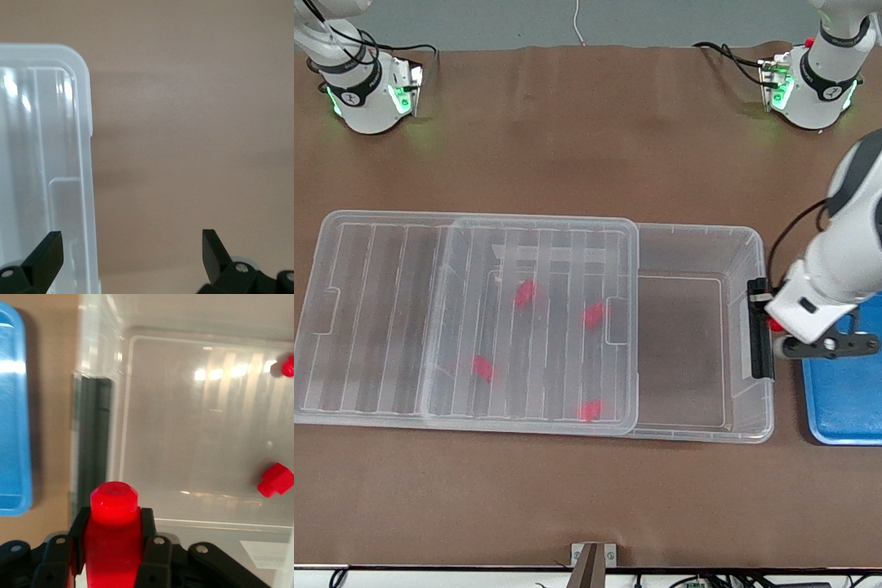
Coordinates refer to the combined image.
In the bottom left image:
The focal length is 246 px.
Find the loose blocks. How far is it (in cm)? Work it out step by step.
Pixel: (275, 479)
Edges: (262, 494), (289, 469)
Size in pixels = √((289 − 262)² + (494 − 469)²) = 37 px
Actual size ≈ 5.8 cm
Depth = focal length × actual size ÷ size in pixels = 246 × 5.8 ÷ 37 = 38.6 cm
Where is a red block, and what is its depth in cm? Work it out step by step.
Pixel: (113, 522)
Edges: (84, 534), (141, 534)
Size in pixels = 141 − 84 = 57 px
Actual size ≈ 3.0 cm
Depth = focal length × actual size ÷ size in pixels = 246 × 3.0 ÷ 57 = 12.9 cm
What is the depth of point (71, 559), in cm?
10.6
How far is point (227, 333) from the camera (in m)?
0.346
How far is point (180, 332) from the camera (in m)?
0.355
